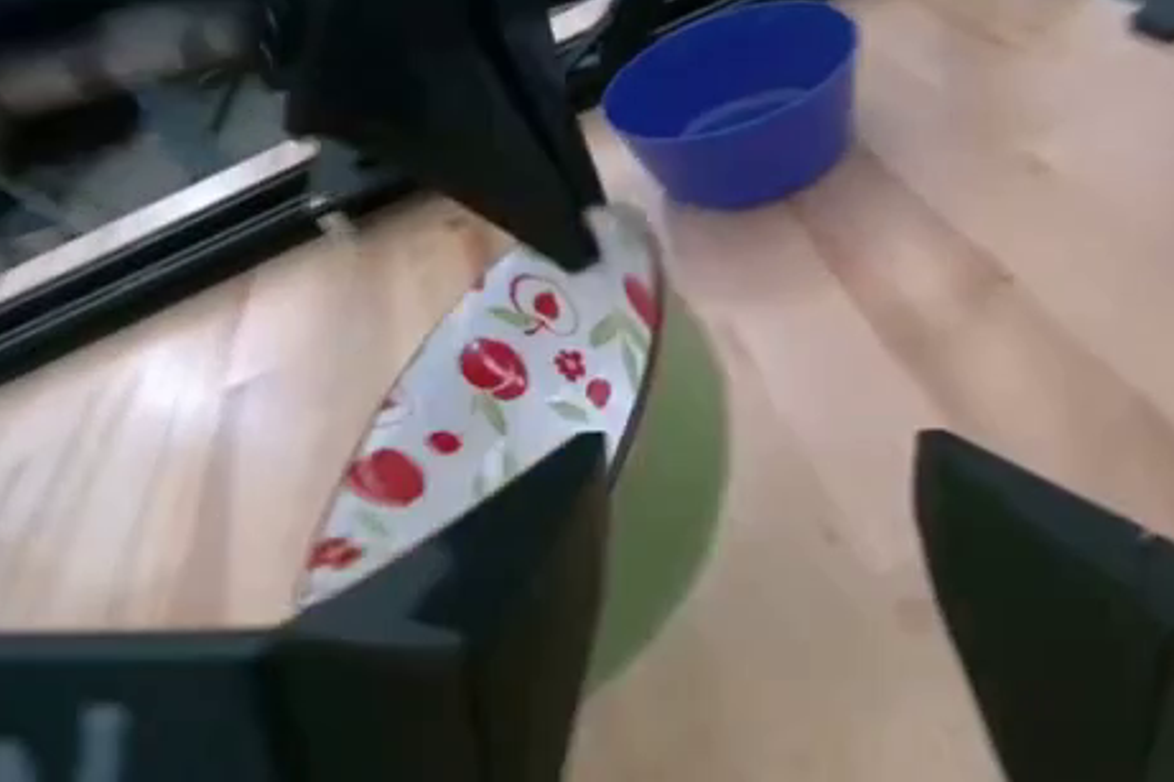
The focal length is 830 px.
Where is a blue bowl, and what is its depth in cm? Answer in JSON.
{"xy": [729, 98], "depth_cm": 42.0}
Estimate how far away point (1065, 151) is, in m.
0.325
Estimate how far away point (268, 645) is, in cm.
3.7
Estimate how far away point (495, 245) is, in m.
0.416
